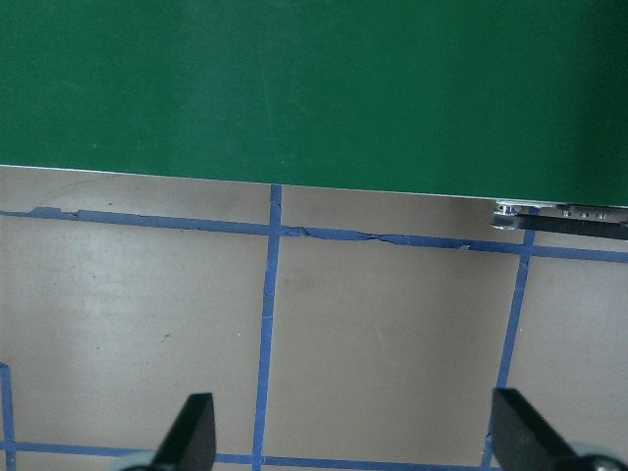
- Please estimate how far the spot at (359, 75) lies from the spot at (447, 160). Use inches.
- ~3.5 inches
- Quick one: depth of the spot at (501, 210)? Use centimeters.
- ~37.7 centimeters
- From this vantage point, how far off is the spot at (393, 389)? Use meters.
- ~0.458 meters
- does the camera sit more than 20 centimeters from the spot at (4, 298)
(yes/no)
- Yes
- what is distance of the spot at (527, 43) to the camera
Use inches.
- ~12.7 inches
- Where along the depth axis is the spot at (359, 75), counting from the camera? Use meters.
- ~0.323 meters
